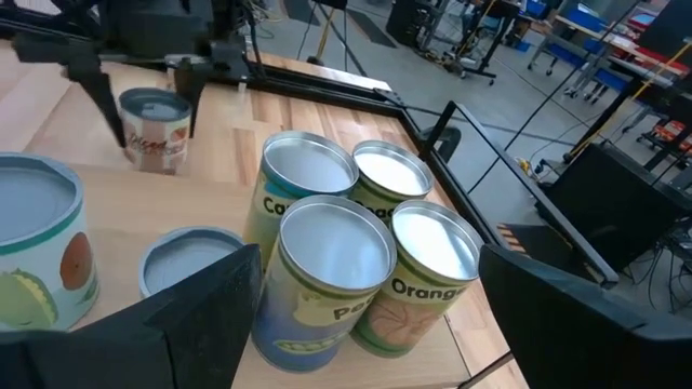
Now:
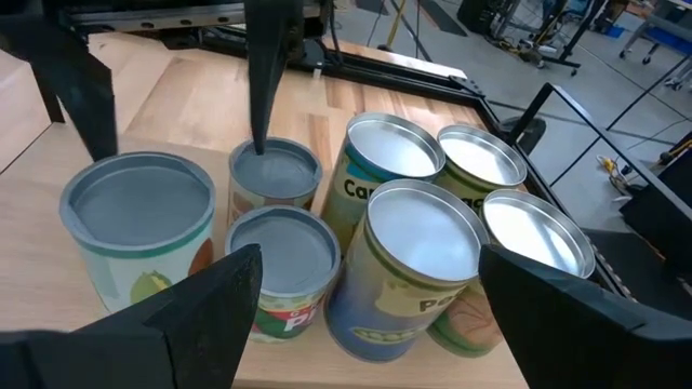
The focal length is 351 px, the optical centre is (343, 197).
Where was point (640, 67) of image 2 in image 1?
[544, 78]
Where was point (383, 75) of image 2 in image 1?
[309, 88]
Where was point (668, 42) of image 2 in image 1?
[564, 57]
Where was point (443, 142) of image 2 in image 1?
[358, 156]
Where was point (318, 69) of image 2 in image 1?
[243, 83]
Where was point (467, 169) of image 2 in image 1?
[379, 182]
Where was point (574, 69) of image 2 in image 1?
[492, 79]
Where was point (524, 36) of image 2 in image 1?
[447, 48]
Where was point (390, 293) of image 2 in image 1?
[306, 305]
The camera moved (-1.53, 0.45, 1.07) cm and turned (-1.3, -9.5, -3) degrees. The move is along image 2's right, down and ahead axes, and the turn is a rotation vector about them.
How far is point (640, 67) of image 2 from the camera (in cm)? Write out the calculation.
In image 1: (544, 78)
Lens distortion: small
Corrected for the turn = (544, 78) rotated by (1.3, 9.5, 3) degrees = (640, 67)
Parallax in x = 640 - 640 = 0 px, too small to triangulate
Estimated depth ≈ 464.0 cm
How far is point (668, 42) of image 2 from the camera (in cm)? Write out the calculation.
In image 1: (564, 57)
Lens distortion: small
Corrected for the turn = (564, 57) rotated by (1.3, 9.5, 3) degrees = (667, 43)
Parallax in x = 667 - 668 = -1 px, too small to triangulate
Estimated depth ≈ 426.2 cm
